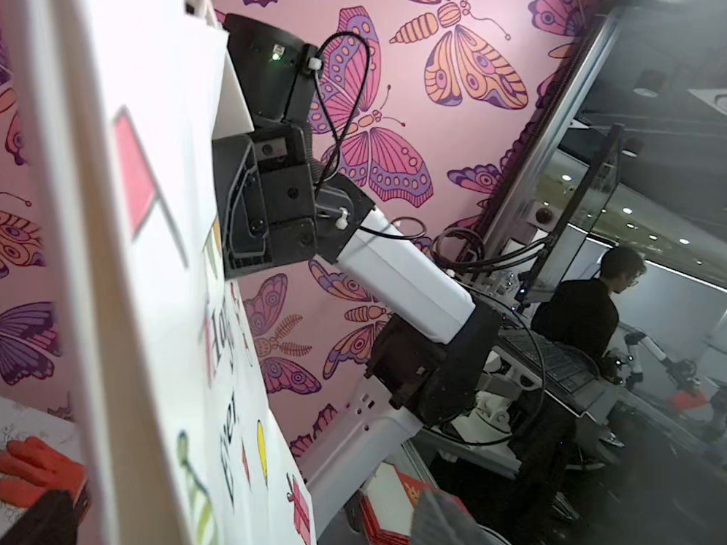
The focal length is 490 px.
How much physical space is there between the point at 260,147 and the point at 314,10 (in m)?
0.491

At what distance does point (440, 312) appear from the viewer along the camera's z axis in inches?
18.95

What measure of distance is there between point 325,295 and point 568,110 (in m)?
0.435

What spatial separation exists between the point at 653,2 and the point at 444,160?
11.92 inches

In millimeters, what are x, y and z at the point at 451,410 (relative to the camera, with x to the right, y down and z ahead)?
(78, 125, 525)

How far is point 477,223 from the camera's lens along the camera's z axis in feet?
2.720

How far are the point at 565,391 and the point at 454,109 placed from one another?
1.307 feet

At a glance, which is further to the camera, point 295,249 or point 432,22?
point 432,22

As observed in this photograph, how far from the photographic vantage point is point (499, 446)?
143.4 cm

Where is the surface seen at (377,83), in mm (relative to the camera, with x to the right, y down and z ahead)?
(15, -258, 723)

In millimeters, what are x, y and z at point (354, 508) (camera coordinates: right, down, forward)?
(-27, 381, 894)

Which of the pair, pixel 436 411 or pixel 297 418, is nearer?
pixel 436 411

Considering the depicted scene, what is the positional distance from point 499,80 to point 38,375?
82.0 centimetres

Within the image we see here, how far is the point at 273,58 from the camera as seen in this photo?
295 millimetres

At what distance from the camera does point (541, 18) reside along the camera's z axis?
76.3cm

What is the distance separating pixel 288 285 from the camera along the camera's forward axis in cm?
78.0

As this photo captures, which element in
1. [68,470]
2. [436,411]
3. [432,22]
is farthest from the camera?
[432,22]

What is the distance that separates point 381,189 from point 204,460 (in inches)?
28.34

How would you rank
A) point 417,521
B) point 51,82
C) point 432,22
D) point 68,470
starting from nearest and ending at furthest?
point 51,82
point 417,521
point 68,470
point 432,22

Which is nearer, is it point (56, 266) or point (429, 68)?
point (56, 266)

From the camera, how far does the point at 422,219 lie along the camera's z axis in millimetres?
804

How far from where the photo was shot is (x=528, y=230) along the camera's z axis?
82.6 cm

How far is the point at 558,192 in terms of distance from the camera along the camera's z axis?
0.803 meters
